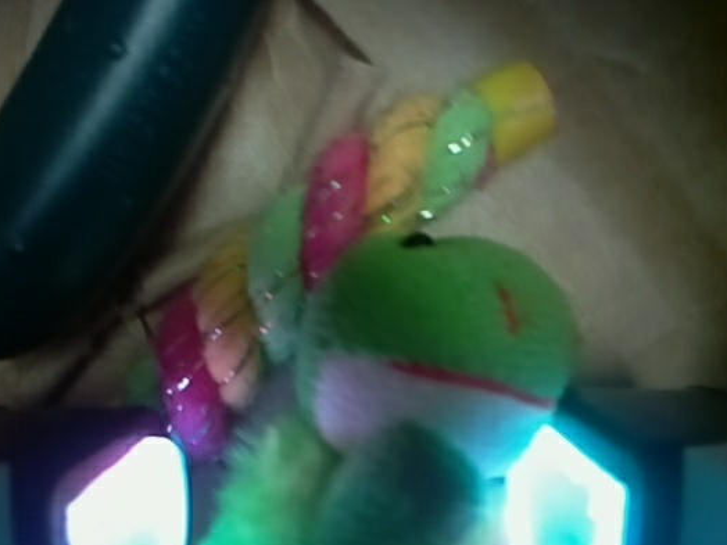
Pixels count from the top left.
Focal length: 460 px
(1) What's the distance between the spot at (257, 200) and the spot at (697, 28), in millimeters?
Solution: 72mm
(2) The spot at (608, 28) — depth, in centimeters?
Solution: 6.7cm
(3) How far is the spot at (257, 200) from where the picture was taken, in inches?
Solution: 2.9in
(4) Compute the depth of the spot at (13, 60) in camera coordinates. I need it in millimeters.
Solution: 66mm
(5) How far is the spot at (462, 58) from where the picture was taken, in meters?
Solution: 0.069m
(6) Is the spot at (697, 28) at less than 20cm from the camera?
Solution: yes
